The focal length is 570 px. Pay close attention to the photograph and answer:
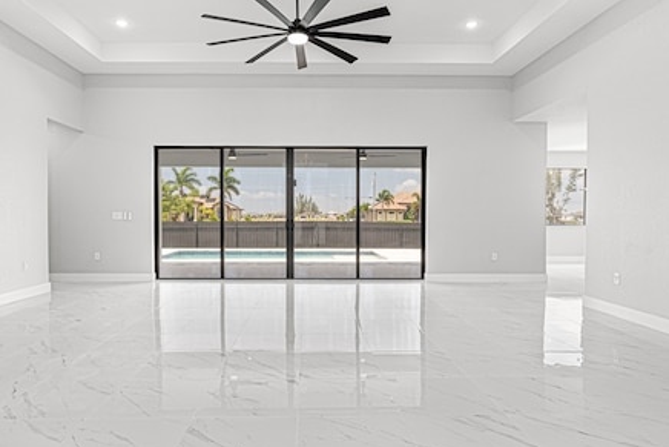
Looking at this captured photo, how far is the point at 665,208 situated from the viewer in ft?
18.5

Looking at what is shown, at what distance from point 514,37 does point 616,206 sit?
2765mm

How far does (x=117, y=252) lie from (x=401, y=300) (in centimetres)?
489

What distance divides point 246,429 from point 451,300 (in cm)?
514

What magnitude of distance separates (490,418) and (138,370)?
2.32m

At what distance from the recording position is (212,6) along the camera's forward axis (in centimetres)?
698

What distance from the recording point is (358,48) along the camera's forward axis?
28.1ft

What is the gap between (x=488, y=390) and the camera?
139 inches

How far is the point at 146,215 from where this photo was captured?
9445 mm

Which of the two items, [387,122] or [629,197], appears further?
[387,122]

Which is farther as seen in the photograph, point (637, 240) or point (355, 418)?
point (637, 240)

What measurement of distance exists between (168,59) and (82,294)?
3675mm

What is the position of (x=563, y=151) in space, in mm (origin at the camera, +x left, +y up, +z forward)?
(-5729, 1804, 14725)

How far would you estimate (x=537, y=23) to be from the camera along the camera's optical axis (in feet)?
23.3

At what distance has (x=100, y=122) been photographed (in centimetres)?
938

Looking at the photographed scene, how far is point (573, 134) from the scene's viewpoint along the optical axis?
12.4 m

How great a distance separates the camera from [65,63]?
856cm

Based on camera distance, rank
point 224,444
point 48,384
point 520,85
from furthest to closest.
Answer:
point 520,85 → point 48,384 → point 224,444

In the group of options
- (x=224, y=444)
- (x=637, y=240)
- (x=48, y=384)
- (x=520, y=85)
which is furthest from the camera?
(x=520, y=85)

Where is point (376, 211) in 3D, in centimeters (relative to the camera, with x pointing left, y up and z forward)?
(-72, 21, 1000)

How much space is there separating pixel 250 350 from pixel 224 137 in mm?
5707

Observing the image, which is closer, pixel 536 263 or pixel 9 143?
pixel 9 143

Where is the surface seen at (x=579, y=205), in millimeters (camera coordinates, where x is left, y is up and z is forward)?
(-6197, 463, 14929)
